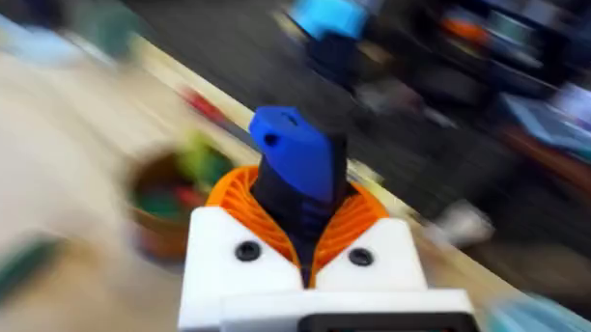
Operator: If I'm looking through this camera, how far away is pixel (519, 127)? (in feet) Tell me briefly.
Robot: The depth is 4.2 ft.
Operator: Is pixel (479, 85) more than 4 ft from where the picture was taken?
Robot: yes
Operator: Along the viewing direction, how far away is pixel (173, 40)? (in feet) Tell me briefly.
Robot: I'd estimate 10.2 ft.
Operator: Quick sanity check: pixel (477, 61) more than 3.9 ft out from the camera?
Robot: yes
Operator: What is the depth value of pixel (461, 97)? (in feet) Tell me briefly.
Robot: That's 7.2 ft.
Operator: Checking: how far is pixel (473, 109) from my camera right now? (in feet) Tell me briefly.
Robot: 9.6 ft, roughly.
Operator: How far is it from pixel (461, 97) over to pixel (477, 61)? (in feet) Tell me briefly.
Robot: Approximately 2.6 ft.
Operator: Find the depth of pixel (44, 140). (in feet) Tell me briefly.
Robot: I'd say 1.8 ft.
